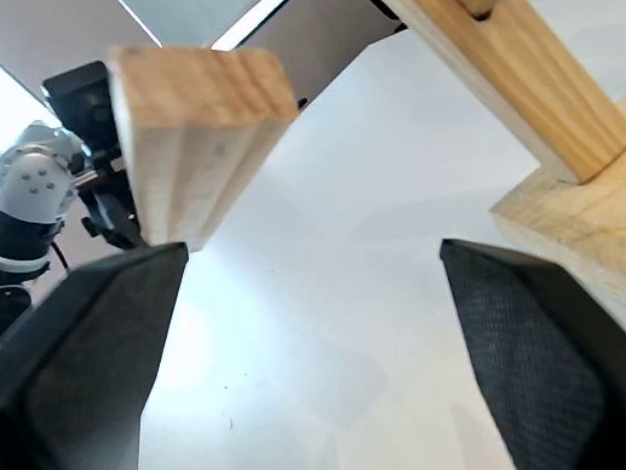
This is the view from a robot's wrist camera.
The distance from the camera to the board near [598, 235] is 0.156 m.
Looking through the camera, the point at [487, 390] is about 0.081 m away.
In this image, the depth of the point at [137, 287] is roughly 0.073 m.
